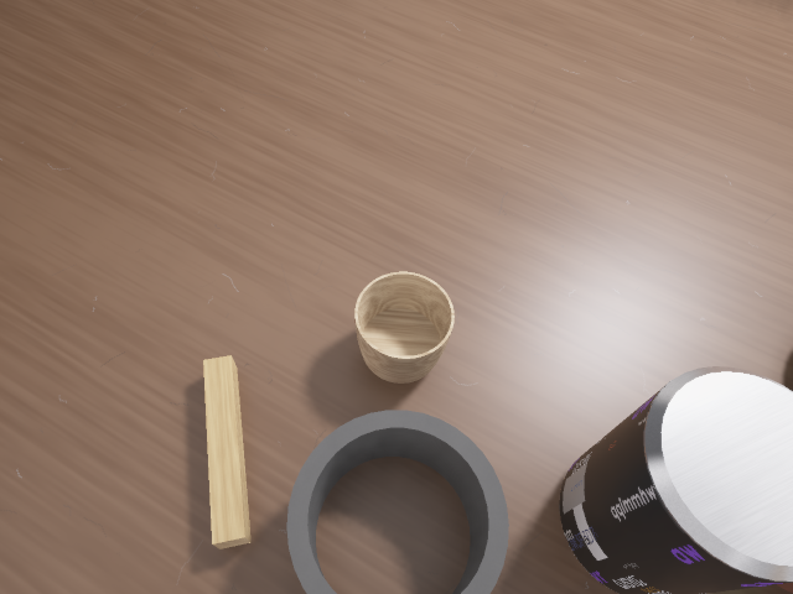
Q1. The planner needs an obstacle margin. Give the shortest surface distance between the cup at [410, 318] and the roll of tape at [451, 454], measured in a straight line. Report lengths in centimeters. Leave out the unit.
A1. 2.9

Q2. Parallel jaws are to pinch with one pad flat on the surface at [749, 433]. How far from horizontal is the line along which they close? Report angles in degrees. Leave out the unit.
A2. 90

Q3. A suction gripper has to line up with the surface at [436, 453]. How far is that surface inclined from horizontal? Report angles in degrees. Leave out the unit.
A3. 90

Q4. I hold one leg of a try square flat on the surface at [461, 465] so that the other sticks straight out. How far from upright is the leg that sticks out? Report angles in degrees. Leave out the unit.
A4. 89

